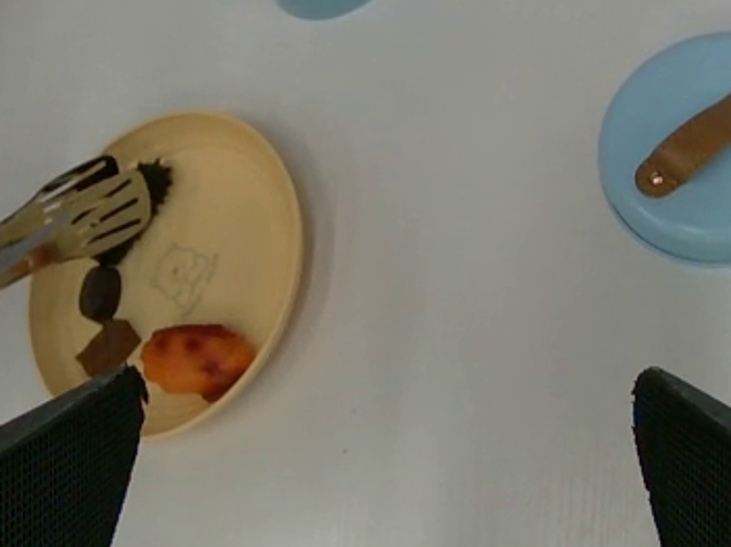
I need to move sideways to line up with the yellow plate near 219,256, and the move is 103mm to the left.
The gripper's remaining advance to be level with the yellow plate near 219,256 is 233mm.
